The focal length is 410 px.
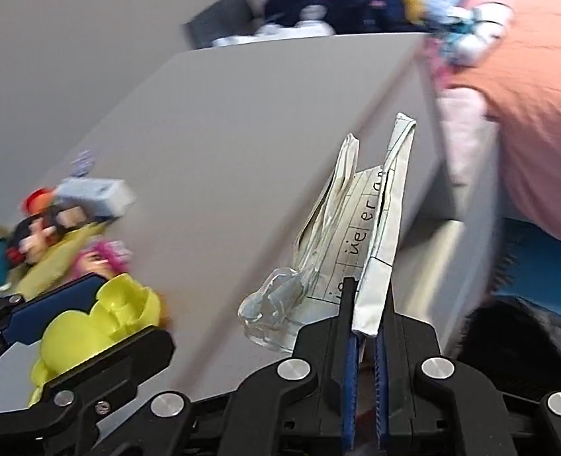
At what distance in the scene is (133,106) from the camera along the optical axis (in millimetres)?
602

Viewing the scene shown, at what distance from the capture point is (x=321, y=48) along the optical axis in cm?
45.6

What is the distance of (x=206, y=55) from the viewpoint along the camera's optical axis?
24.24 inches

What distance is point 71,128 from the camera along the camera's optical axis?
604 mm

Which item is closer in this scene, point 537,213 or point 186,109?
point 186,109

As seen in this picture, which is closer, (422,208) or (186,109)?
(186,109)

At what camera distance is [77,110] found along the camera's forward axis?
60.3cm

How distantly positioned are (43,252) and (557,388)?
89.8cm

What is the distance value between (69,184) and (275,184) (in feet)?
0.93

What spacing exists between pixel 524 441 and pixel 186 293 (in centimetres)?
25.1

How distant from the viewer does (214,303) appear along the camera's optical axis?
268 mm

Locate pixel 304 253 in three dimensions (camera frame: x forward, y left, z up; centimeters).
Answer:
(13.8, -0.8, -0.9)

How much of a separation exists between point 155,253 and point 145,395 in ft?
0.41

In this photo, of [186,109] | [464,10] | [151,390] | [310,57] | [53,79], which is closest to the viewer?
[151,390]

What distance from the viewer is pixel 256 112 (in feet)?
1.36

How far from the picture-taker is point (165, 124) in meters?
0.49

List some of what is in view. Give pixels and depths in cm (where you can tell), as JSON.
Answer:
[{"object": "crumpled clear plastic wrapper", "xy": [358, 245]}, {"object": "capsule", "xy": [88, 325], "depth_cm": 15.2}]

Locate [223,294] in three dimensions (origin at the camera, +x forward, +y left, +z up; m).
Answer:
(0.269, 0.039, -0.045)
